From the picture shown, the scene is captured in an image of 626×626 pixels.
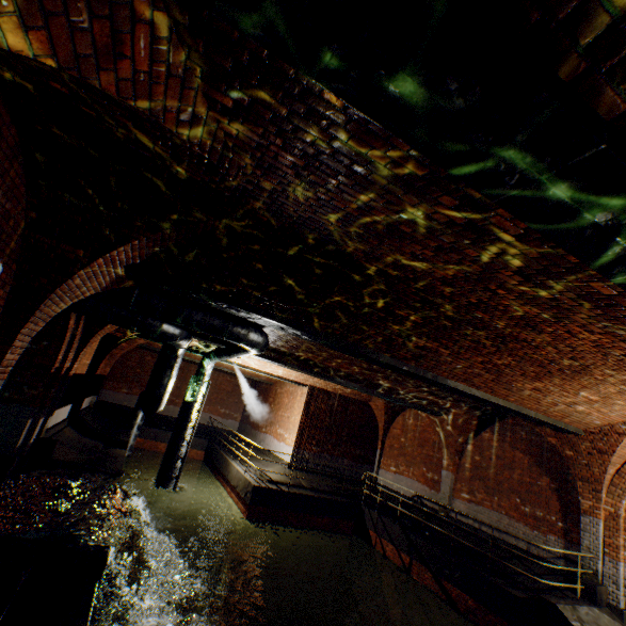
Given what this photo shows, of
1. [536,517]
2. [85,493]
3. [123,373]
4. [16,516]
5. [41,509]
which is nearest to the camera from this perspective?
[16,516]

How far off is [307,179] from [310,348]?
736cm

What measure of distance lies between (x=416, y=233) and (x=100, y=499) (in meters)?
8.80

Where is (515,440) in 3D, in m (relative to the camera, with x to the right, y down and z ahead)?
(7.20, 4.55, 12.33)

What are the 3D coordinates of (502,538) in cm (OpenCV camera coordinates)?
(635, 754, 1154)

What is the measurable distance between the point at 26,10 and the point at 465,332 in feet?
19.1

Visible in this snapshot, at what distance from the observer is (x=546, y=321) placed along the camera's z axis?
174 inches

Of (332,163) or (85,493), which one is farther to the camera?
(85,493)

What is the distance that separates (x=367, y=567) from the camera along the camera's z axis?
13179 mm

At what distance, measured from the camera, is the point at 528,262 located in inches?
120

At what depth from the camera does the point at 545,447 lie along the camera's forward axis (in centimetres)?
1143

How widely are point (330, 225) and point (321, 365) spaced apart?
8.09 metres

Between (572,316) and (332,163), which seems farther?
(572,316)

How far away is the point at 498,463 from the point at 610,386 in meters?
7.40

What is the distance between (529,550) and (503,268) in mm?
11870

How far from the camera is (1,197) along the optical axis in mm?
3443

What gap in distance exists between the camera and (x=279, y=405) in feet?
63.2

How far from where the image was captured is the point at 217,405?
79.8 feet

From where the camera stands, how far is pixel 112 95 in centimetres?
222

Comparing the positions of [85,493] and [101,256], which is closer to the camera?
[101,256]

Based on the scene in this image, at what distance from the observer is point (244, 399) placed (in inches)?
996

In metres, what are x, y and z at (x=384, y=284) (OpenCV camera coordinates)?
(0.96, -0.39, 4.68)

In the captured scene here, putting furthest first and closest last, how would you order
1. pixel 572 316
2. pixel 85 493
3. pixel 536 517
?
pixel 536 517 > pixel 85 493 > pixel 572 316
